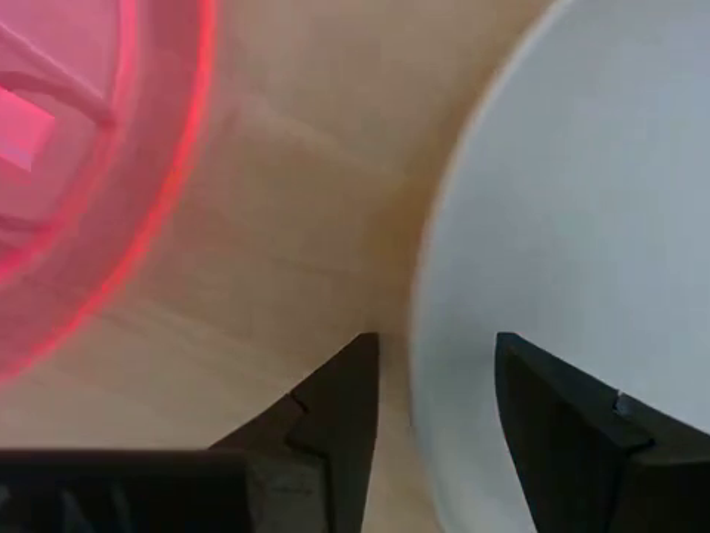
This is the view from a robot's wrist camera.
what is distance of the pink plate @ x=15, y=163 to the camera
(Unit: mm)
About 86 millimeters.
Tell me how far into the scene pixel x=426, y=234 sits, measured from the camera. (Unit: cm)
About 9.6 centimeters.
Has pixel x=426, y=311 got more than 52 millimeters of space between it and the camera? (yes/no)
Yes.
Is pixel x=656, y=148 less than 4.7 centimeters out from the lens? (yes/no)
No.
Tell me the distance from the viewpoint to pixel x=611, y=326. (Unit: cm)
About 10.6 centimeters.
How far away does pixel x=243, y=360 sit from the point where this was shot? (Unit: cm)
About 9.6 centimeters.
